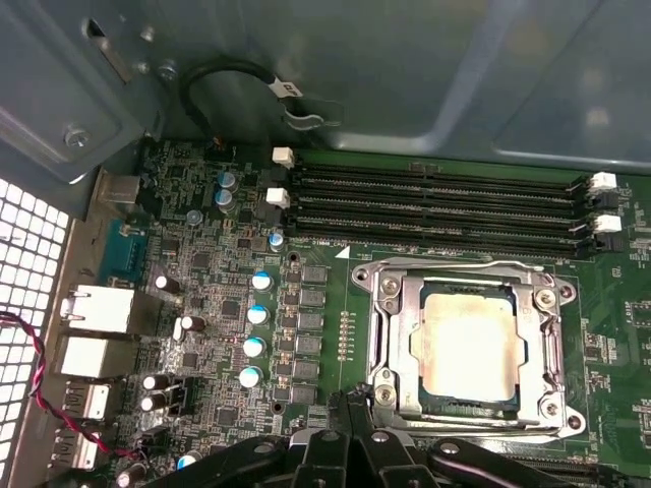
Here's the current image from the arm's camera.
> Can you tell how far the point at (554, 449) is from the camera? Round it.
0.17 m
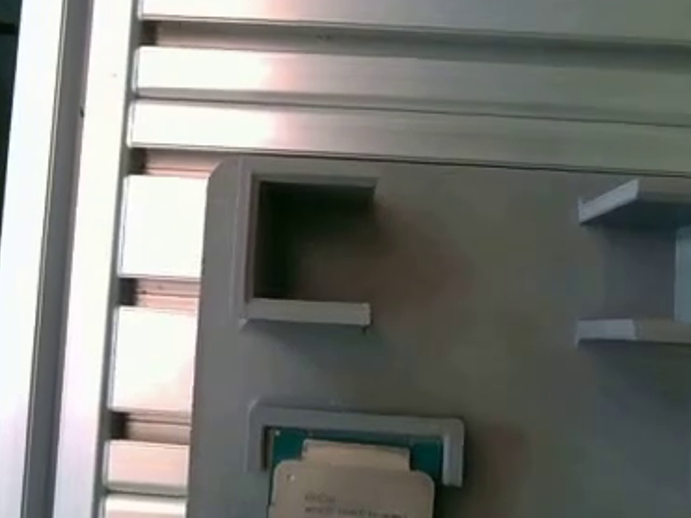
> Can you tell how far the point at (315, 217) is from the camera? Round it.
0.21 m
